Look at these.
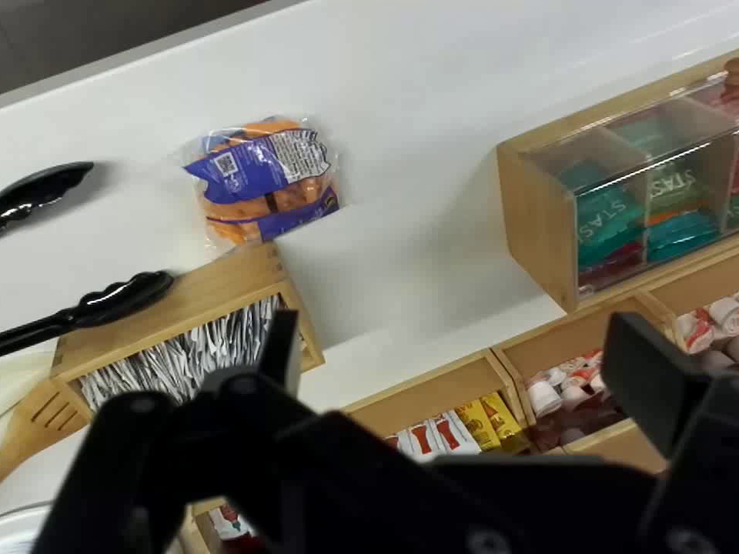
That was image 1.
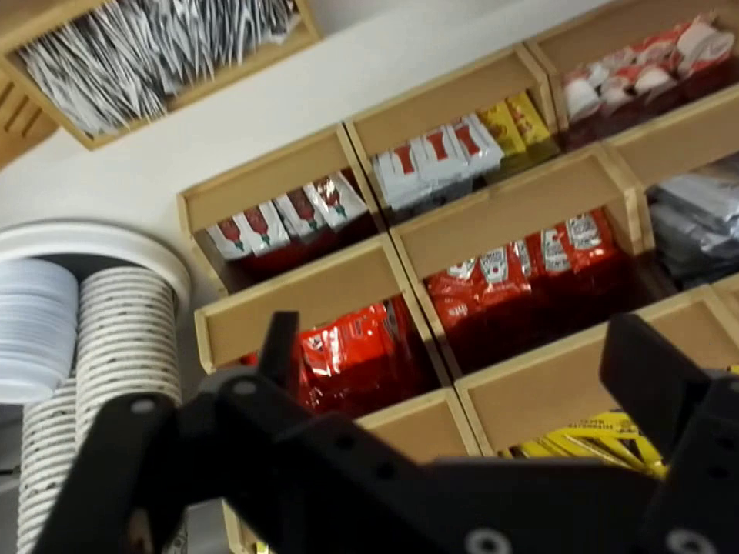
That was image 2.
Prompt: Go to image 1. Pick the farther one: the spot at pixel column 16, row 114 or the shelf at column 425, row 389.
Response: the shelf at column 425, row 389

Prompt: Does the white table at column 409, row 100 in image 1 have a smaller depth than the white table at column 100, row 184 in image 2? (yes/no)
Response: yes

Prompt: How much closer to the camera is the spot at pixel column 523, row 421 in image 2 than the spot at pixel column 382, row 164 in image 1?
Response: 8.7 centimetres

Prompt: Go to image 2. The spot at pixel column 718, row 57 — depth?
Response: 47.9 centimetres

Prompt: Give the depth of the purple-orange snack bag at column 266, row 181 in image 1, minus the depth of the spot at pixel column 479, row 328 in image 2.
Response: -6.9 centimetres

